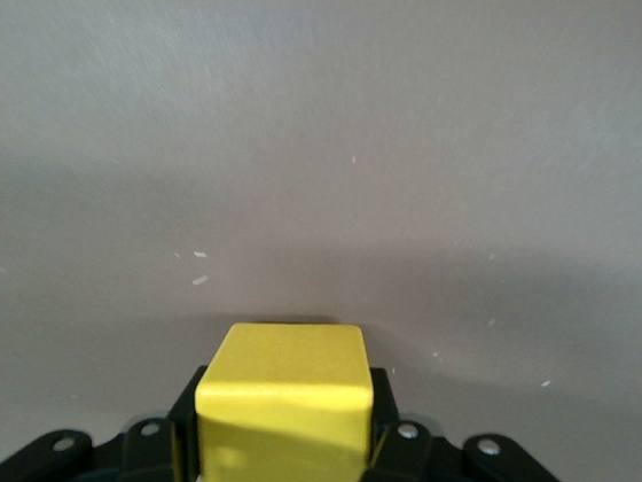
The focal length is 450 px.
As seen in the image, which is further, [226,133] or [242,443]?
[226,133]

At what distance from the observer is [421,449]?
4.27 inches

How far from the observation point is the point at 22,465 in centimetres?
10.2

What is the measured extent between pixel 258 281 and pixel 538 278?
11.2 cm

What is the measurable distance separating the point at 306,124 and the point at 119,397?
0.463ft

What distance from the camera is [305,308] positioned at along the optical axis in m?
0.182

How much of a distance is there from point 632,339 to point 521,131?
0.097m

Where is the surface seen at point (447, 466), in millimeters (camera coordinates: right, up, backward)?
(31, -55, -108)

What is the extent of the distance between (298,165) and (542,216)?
0.319 feet

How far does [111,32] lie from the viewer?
0.547 ft

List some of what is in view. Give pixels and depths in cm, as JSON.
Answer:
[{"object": "block", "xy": [284, 396], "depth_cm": 12.6}]

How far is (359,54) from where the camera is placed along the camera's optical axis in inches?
6.46

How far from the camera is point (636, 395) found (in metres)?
0.183

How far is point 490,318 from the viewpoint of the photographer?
0.590 ft

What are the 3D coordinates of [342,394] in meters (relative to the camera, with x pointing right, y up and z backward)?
(0.006, -0.043, -0.127)

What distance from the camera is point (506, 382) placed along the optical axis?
18.4cm

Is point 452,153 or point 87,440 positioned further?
point 452,153

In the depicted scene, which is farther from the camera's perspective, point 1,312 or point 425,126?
point 1,312
